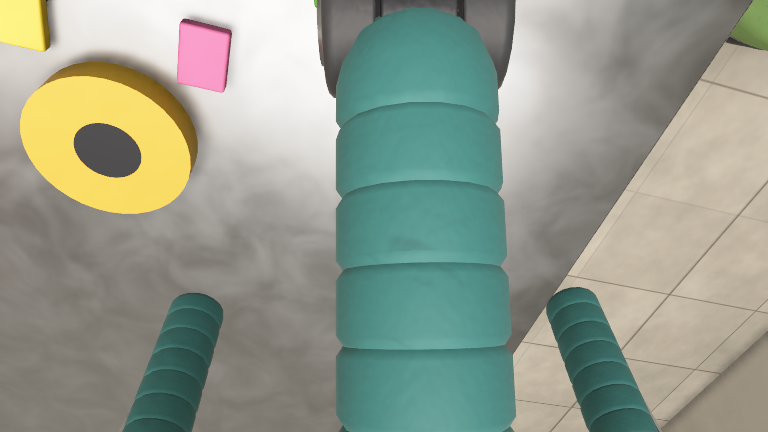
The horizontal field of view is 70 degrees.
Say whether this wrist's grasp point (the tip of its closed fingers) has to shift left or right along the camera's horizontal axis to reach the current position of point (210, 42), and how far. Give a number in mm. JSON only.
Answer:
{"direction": "left", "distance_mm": 99}

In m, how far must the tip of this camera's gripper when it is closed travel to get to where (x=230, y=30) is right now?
0.231

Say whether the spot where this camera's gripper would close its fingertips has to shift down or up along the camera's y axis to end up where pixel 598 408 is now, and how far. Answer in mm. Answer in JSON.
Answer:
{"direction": "down", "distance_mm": 41}

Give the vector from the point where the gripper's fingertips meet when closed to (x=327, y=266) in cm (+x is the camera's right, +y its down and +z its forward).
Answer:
(-4.6, 3.9, 30.8)

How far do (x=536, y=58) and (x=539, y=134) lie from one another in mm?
54

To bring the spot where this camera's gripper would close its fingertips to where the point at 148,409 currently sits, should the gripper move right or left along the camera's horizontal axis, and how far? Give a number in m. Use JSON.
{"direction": "left", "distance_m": 0.051}

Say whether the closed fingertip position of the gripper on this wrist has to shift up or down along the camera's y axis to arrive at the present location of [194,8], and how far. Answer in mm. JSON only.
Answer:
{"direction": "up", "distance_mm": 118}

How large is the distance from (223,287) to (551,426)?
188.4 cm

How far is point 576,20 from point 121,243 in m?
0.352

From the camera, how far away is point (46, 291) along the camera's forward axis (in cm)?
44.7

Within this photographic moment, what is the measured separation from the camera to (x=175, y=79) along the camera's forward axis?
336mm

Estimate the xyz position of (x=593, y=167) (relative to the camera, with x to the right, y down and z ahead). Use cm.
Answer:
(14.7, -3.4, 38.6)

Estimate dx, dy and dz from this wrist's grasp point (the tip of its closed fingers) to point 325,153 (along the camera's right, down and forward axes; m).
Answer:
(-0.040, -0.043, 0.241)

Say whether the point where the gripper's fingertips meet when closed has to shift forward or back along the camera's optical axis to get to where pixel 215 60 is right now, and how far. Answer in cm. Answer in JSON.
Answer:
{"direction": "forward", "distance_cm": 18.8}

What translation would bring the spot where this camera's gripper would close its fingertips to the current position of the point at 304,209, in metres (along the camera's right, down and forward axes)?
(-0.059, -0.006, 0.271)

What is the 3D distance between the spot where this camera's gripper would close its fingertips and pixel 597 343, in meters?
0.058

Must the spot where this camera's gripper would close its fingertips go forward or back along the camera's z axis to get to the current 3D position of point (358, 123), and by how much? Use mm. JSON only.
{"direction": "back", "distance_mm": 89}

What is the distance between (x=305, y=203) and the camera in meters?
0.398

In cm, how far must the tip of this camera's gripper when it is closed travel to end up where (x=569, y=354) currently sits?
5.5

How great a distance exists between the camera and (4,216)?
397mm
